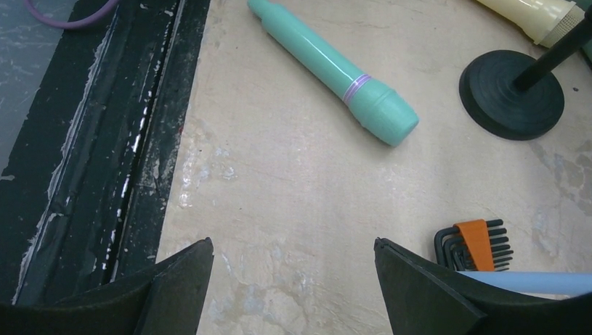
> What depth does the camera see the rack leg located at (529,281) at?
197 mm
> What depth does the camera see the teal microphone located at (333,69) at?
315 mm
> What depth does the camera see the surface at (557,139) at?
334 mm
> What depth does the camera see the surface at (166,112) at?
327 mm
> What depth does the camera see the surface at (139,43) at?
350 mm
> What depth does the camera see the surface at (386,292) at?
127 mm
